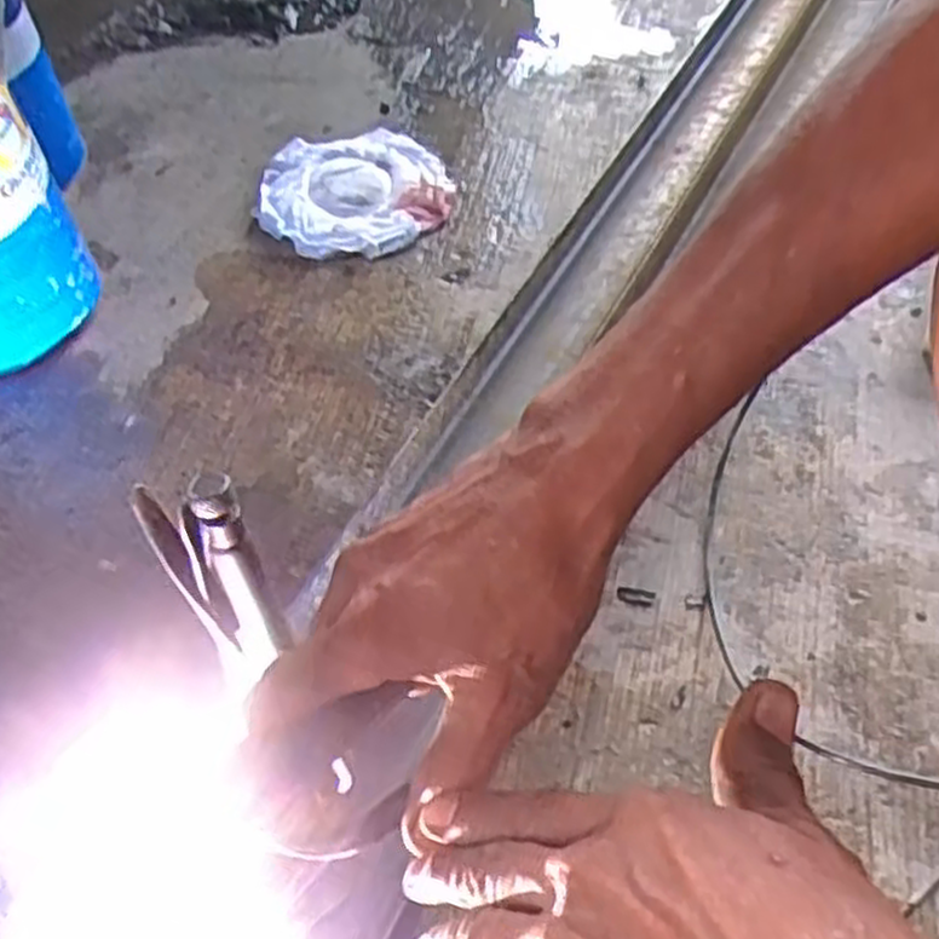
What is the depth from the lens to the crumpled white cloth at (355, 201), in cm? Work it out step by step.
Edge pixels: (254, 210), (456, 185)
Actual size parallel to the image plane ≈ 18.9 cm
Size in the image = √((456 − 254)² + (210 − 185)²) = 204 px
Focal length ≈ 950 px
Depth = focal length × actual size ÷ size in the image = 950 × 18.9 ÷ 204 = 88.0 cm
